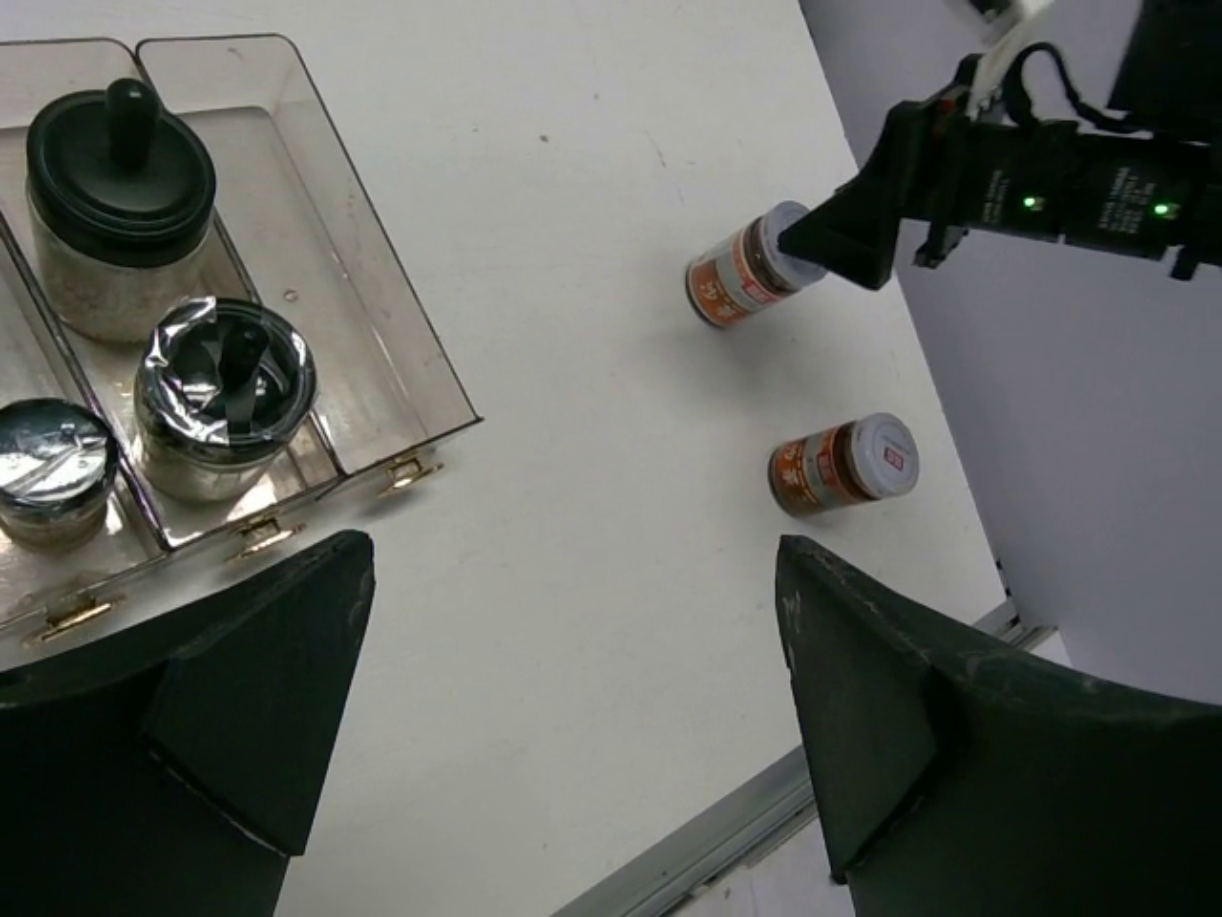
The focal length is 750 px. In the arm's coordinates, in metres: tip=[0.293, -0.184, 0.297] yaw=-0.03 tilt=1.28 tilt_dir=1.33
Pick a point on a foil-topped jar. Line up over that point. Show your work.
Foil-topped jar: pixel (226, 392)
Going straight down, the gripper lands at: (266, 648)
Offset right in the picture: about -0.049 m
Offset up in the picture: about 0.083 m
Picture right, in the arm's axes = (cos(yaw), sin(yaw)) = (cos(-0.03), sin(-0.03)) = (1.000, -0.030)
Picture up, in the arm's axes = (-sin(yaw), cos(yaw)) = (0.030, 1.000)
Move = offset right * picture right + offset up * picture up = -0.049 * (1.000, -0.030) + 0.083 * (0.030, 1.000) = (-0.047, 0.084) m
Target = tip + move = (0.293, -0.184) + (-0.047, 0.084) = (0.246, -0.100) m
Length of the move = sqrt((-0.047)^2 + 0.084^2) = 0.096 m
Already lined up (within 0.02 m)? 0.096 >= 0.02, so no
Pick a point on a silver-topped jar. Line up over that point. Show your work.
Silver-topped jar: pixel (46, 469)
Going straight down, the gripper lands at: (266, 648)
Offset right in the picture: about -0.098 m
Offset up in the picture: about 0.045 m
Picture right, in the arm's axes = (cos(yaw), sin(yaw)) = (cos(-0.03), sin(-0.03)) = (1.000, -0.030)
Picture up, in the arm's axes = (-sin(yaw), cos(yaw)) = (0.030, 1.000)
Move = offset right * picture right + offset up * picture up = -0.098 * (1.000, -0.030) + 0.045 * (0.030, 1.000) = (-0.097, 0.048) m
Target = tip + move = (0.293, -0.184) + (-0.097, 0.048) = (0.196, -0.136) m
Length of the move = sqrt((-0.097)^2 + 0.048^2) = 0.108 m
Already lined up (within 0.02 m)? 0.108 >= 0.02, so no
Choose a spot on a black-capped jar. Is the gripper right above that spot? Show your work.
Black-capped jar: pixel (119, 190)
Going straight down, the gripper lands at: (266, 648)
Offset right in the picture: about -0.098 m
Offset up in the picture: about 0.151 m
Picture right, in the arm's axes = (cos(yaw), sin(yaw)) = (cos(-0.03), sin(-0.03)) = (1.000, -0.030)
Picture up, in the arm's axes = (-sin(yaw), cos(yaw)) = (0.030, 1.000)
Move = offset right * picture right + offset up * picture up = -0.098 * (1.000, -0.030) + 0.151 * (0.030, 1.000) = (-0.093, 0.154) m
Target = tip + move = (0.293, -0.184) + (-0.093, 0.154) = (0.200, -0.030) m
Length of the move = sqrt((-0.093)^2 + 0.154^2) = 0.180 m
Lined up (within 0.02 m)? 0.180 >= 0.02, so no
